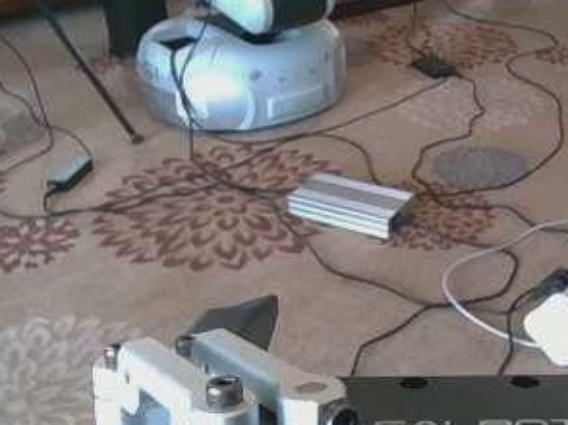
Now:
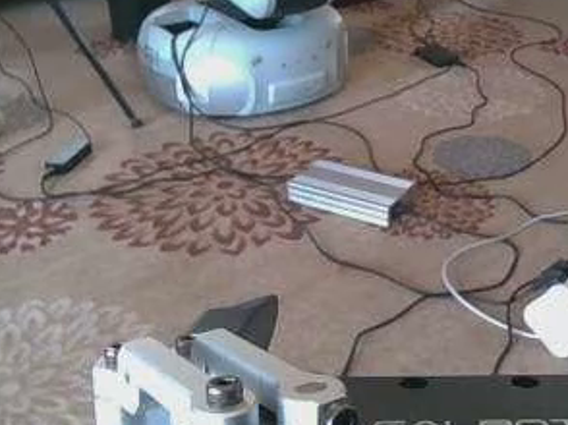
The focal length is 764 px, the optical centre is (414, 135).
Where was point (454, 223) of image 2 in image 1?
[454, 233]
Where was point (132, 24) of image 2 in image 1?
[130, 40]
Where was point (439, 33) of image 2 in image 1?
[435, 44]
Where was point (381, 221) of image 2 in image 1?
[381, 233]
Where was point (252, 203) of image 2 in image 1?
[253, 217]
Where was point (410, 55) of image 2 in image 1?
[407, 66]
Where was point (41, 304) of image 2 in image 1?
[46, 321]
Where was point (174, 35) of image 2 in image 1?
[173, 51]
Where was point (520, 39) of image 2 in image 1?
[516, 49]
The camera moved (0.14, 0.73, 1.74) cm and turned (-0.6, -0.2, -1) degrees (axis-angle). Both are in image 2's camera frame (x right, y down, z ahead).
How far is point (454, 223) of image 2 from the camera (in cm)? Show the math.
Same point in image 1: (454, 233)
Lens distortion: small
Without the rotation = (454, 233) rotated by (0.6, 0.2, 1) degrees = (455, 226)
Parallax in y = 226 - 223 = 3 px, too small to triangulate
Estimated depth: about 161.0 cm
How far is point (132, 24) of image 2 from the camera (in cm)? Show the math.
Same point in image 1: (130, 40)
Lens distortion: small
Without the rotation = (130, 40) rotated by (0.6, 0.2, 1) degrees = (134, 27)
Parallax in y = 27 - 24 = 3 px, too small to triangulate
Estimated depth: about 259.8 cm
